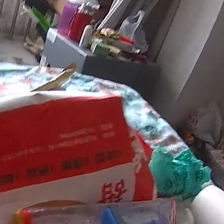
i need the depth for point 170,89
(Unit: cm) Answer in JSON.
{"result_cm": 152.0}
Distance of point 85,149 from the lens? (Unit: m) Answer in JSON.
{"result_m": 0.167}
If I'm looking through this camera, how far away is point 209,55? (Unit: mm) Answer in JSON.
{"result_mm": 1408}
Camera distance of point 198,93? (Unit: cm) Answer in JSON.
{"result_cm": 156.2}
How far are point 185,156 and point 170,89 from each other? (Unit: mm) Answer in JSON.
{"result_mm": 1233}
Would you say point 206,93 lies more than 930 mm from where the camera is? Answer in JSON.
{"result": true}
